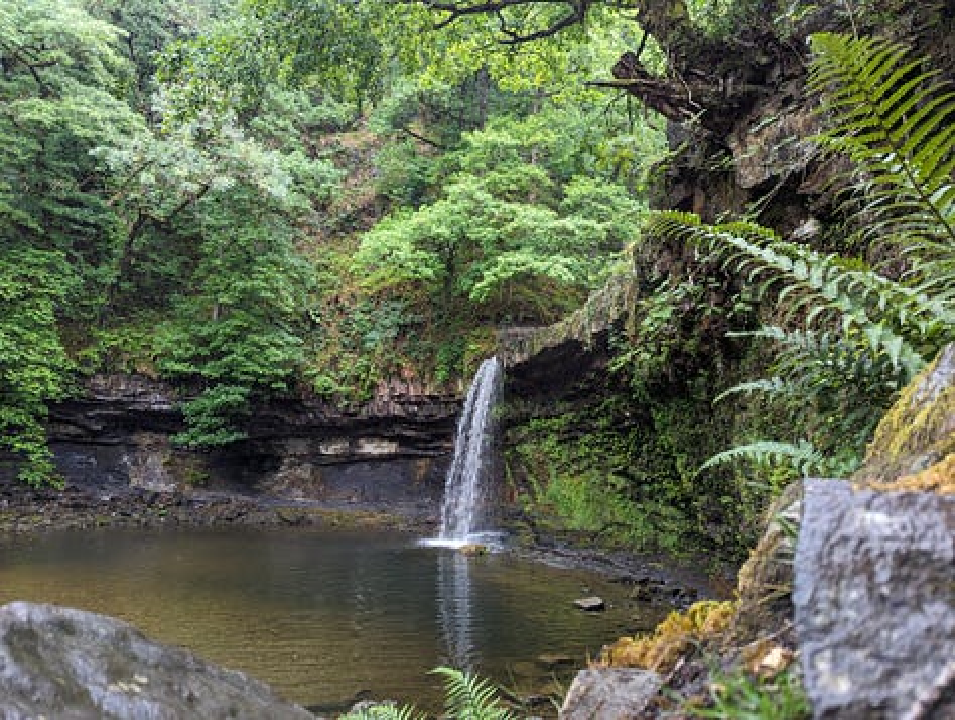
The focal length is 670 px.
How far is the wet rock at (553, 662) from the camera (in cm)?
566.8
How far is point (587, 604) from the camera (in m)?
7.39
